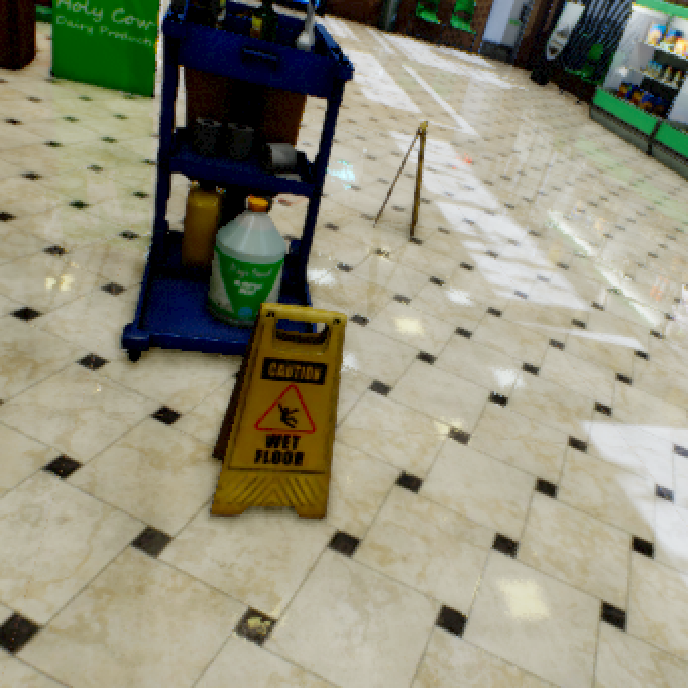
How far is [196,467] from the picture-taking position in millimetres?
2383

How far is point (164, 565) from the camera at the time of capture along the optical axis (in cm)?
200

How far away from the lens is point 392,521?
2345 mm

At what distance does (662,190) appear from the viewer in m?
8.34

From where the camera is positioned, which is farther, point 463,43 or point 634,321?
point 463,43

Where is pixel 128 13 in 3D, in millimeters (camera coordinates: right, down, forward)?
(-1837, -2848, 5944)

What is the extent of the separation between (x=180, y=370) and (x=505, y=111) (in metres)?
9.07

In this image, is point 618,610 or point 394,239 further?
point 394,239

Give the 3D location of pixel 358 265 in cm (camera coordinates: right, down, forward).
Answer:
(11, -49, 417)

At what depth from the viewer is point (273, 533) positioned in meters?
2.19

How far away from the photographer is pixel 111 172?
453cm

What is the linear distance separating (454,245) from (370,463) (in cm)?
270

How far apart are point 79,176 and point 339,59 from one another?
2.23m

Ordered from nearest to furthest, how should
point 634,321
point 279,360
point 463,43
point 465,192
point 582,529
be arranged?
point 279,360, point 582,529, point 634,321, point 465,192, point 463,43

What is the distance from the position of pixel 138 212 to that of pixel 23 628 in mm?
2825

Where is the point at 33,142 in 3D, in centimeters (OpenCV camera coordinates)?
(-208, -135, 466)

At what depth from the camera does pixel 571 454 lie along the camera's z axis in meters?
2.93

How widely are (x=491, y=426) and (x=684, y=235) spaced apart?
5.04 m

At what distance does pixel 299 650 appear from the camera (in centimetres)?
184

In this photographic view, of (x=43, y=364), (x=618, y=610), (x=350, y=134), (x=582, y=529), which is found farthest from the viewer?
(x=350, y=134)

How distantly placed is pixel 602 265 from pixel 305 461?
13.1 feet

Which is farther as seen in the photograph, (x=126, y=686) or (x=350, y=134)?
(x=350, y=134)

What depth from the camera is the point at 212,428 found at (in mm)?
2578
